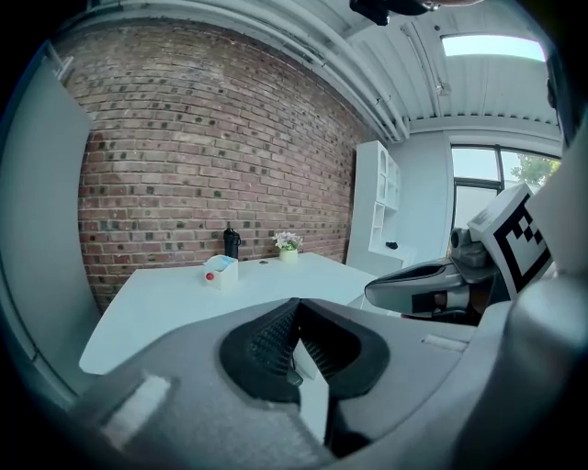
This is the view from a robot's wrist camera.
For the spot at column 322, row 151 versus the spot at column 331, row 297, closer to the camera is the spot at column 331, row 297.
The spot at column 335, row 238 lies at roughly 1.402 metres from the camera.
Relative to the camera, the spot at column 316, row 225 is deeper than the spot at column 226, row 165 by 0.512 metres.
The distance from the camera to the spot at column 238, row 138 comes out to 0.684 metres.
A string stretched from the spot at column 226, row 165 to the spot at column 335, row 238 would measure 1.159 metres.
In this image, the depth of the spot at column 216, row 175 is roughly 0.664 metres.
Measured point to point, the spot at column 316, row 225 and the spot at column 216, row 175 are 0.848 metres apart.
